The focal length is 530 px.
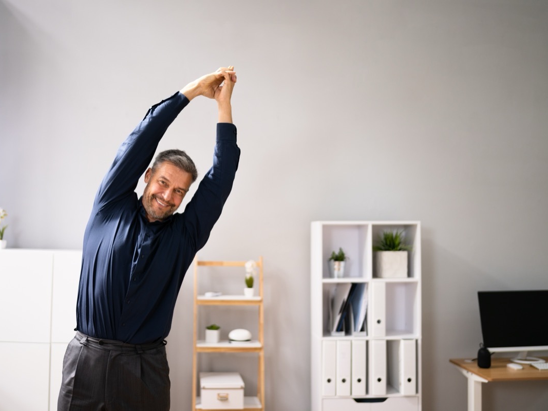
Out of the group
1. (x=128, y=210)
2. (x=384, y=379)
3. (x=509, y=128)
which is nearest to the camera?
(x=128, y=210)

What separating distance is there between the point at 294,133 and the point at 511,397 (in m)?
2.43

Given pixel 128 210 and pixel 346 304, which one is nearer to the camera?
pixel 128 210

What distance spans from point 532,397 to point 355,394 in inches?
57.2

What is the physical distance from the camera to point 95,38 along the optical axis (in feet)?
11.5

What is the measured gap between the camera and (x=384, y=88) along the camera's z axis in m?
3.76

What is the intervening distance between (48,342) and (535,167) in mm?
3511

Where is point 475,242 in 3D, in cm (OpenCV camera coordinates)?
(144, 26, 381)

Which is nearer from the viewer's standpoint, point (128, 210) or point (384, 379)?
point (128, 210)

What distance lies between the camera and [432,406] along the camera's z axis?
12.1 ft

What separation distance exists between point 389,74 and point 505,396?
95.8 inches

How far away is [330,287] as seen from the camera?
357 cm

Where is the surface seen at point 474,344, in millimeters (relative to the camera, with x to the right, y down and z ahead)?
(1423, 989, 3763)

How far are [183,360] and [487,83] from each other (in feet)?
9.56

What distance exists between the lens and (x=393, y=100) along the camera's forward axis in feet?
12.4

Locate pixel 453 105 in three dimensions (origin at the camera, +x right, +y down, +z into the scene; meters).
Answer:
(1.30, -0.73, 3.84)

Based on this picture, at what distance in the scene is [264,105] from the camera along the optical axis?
142 inches

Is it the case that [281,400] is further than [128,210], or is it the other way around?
[281,400]

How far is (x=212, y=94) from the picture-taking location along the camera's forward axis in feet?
6.99

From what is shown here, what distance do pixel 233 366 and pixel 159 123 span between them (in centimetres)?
206

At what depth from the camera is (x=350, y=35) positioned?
147 inches

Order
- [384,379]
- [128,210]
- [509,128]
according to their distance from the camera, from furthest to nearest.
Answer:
1. [509,128]
2. [384,379]
3. [128,210]

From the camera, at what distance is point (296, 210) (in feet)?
11.8
